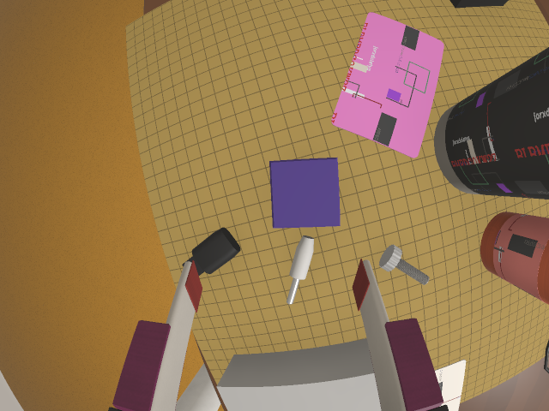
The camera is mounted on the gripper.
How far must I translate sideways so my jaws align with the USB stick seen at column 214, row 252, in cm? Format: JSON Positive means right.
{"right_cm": -3.5}
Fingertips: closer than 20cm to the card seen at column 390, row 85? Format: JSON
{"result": true}
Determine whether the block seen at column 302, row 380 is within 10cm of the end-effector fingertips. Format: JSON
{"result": true}
